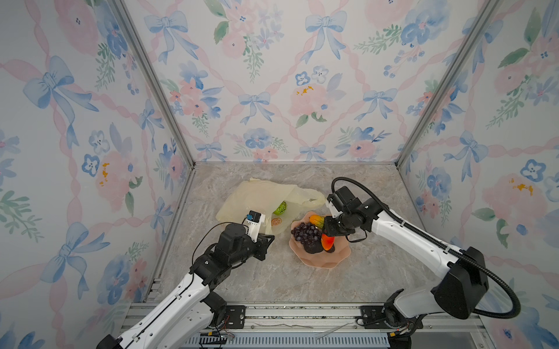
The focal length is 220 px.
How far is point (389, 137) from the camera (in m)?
1.157
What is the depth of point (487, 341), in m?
0.727
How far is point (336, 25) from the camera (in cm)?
78.6
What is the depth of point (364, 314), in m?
0.759
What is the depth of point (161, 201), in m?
0.991
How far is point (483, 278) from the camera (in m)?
0.444
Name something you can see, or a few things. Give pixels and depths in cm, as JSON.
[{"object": "aluminium base rail", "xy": [344, 325], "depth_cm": 74.4}]
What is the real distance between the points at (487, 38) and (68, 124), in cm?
130.4
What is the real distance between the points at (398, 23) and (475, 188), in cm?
65.7
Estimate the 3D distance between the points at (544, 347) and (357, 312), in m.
0.471
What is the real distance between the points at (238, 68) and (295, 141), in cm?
45.3
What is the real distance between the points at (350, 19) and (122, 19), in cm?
78.0
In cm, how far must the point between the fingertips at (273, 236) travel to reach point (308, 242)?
17.5
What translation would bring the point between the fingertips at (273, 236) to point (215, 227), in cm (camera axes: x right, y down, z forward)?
-16.4, -5.6, -12.5
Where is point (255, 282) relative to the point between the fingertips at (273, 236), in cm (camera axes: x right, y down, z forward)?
-7.0, 19.3, 7.0
